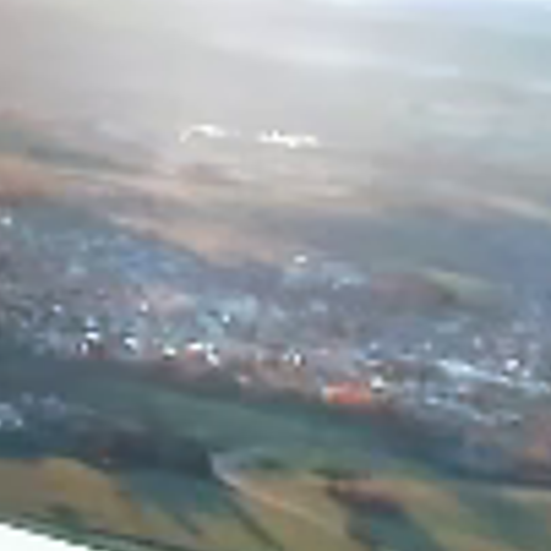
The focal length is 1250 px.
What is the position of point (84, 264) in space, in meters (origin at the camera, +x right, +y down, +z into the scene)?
(-0.067, -0.004, 0.439)

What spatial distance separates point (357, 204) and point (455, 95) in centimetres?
4.8

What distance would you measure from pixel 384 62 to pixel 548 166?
0.213ft

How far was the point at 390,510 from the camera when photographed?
0.412 meters

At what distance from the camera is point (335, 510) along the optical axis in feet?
1.359

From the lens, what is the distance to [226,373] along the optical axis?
0.426 m

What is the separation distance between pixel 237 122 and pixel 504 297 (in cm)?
10.9

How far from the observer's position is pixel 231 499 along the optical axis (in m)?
0.419

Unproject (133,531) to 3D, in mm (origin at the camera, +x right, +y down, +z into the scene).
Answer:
(-49, 88, 422)

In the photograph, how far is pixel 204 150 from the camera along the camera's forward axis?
1.440 feet

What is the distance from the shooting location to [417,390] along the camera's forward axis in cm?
41.6

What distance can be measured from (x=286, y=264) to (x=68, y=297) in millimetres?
78

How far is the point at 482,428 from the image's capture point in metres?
0.411

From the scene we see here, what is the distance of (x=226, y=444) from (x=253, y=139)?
0.105m

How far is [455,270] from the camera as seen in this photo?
42.0cm

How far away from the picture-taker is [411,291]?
421mm

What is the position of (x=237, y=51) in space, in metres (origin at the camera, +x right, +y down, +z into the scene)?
(-0.013, -0.076, 0.442)

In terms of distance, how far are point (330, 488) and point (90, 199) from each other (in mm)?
131
